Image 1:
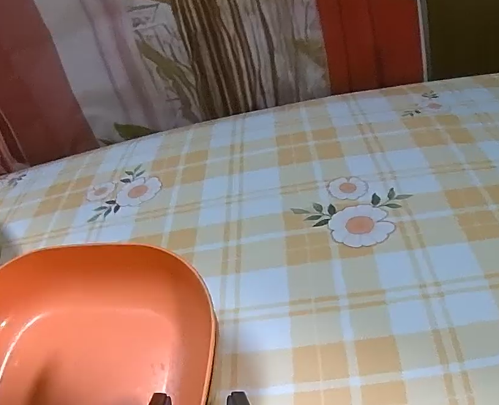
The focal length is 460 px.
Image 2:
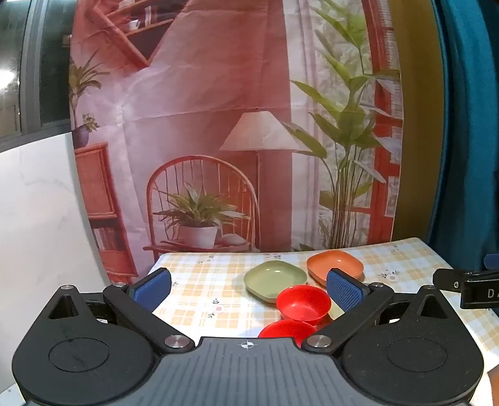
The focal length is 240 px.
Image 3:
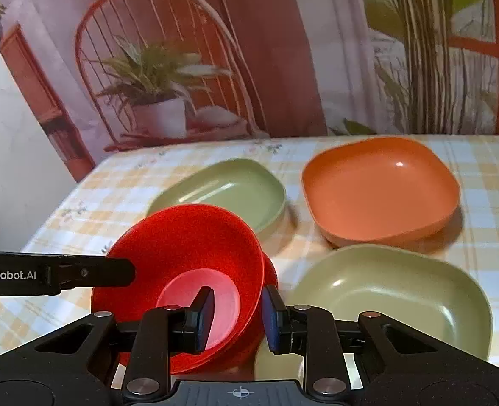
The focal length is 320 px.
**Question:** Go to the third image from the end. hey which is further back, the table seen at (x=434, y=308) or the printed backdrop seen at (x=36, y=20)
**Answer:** The printed backdrop

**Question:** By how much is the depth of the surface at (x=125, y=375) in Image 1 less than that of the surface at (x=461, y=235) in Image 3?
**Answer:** 2.3 inches

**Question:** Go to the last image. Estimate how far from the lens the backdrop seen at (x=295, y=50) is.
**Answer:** 17.2 inches

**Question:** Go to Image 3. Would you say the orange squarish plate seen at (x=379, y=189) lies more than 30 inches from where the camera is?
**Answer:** Nope

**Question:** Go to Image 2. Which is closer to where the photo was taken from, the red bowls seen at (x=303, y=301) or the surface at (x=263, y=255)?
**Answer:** The red bowls seen at (x=303, y=301)

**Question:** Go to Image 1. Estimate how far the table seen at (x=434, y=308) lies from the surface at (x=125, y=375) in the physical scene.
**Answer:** 5.9 inches

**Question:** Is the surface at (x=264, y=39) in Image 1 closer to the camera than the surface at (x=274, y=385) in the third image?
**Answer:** Nope

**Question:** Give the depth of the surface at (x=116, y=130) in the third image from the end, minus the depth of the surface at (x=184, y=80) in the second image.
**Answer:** -5.9 inches

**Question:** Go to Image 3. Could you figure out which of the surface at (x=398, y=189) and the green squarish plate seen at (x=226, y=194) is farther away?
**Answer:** The green squarish plate seen at (x=226, y=194)

